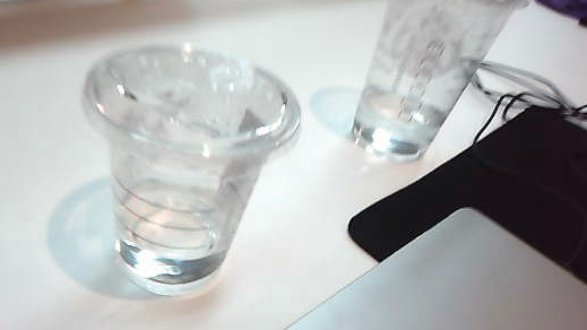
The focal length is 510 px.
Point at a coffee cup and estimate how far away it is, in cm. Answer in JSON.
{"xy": [187, 165], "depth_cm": 20.7}
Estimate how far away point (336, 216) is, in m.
0.352
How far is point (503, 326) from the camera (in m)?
0.269
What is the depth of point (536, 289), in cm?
29.6
